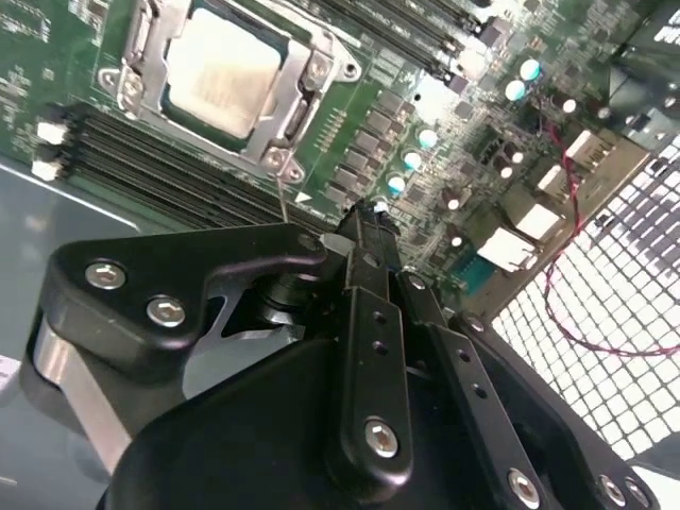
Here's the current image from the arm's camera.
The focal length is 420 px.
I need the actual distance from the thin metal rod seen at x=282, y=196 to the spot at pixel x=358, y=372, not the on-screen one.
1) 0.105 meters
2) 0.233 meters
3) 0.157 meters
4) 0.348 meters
3

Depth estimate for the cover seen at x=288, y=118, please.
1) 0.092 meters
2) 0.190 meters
2

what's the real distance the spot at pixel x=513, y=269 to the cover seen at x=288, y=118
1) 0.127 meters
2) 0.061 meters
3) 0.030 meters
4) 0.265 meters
1

